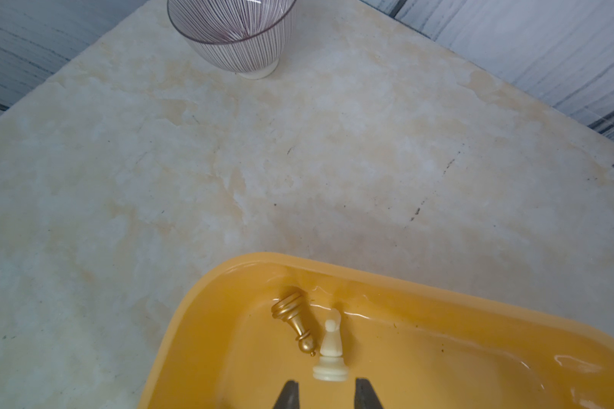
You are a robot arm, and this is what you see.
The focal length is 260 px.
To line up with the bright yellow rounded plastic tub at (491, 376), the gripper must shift right.
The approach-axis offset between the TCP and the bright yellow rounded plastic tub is 52 mm.
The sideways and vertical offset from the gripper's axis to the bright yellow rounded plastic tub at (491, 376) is 108 mm to the right and 68 mm down.
